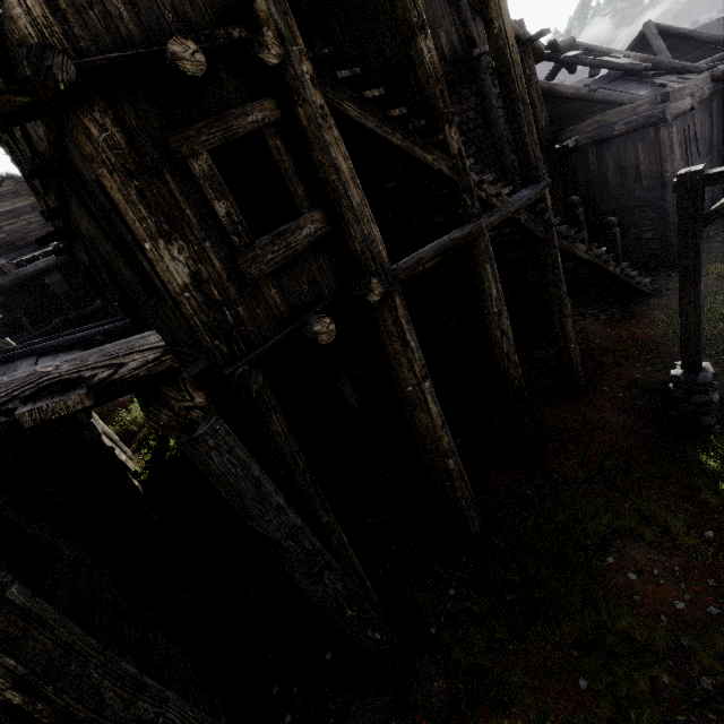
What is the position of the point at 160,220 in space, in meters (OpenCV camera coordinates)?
(-1.90, -1.34, 3.41)

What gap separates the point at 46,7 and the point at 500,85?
665cm

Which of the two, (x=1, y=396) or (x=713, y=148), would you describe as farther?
(x=713, y=148)

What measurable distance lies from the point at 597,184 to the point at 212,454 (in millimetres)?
15767

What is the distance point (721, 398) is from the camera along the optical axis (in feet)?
24.7

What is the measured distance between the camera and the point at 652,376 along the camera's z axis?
8812 millimetres

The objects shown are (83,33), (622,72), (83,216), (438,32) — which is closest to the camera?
(83,33)

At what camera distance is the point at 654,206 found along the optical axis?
40.6 feet

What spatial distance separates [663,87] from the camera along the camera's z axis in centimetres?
1175

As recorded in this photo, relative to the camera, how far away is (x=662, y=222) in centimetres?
1238

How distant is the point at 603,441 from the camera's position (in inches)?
299

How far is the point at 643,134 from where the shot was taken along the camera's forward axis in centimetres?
1175

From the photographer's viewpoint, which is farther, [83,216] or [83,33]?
[83,216]

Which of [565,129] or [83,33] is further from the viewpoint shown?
[565,129]

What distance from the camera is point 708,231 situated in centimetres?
1397

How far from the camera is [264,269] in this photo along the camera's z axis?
4031mm

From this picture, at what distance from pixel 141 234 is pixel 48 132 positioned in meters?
1.37

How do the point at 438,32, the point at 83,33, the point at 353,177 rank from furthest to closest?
the point at 438,32 → the point at 353,177 → the point at 83,33

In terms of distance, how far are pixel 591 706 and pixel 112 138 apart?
782 centimetres

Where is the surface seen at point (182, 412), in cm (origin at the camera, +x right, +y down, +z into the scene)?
(-169, 48, 342)

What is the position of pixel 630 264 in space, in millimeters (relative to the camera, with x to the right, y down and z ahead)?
(10089, -3675, 13594)

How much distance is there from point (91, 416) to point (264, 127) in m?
10.4

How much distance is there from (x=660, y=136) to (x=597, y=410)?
31.4 ft
